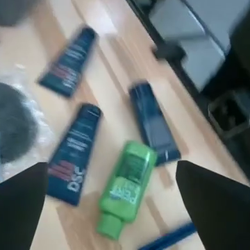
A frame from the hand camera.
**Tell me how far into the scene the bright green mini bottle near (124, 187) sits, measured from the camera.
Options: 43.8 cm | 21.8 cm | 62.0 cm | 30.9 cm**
21.8 cm

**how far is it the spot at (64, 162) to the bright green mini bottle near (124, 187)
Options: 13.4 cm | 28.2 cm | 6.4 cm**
6.4 cm

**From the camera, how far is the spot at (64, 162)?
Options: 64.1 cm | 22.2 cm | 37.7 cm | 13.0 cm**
22.2 cm

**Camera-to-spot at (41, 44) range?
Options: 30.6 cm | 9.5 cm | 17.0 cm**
30.6 cm

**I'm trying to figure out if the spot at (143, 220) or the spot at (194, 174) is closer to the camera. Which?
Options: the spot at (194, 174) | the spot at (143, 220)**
the spot at (194, 174)

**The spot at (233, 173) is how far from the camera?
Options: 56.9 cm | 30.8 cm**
30.8 cm

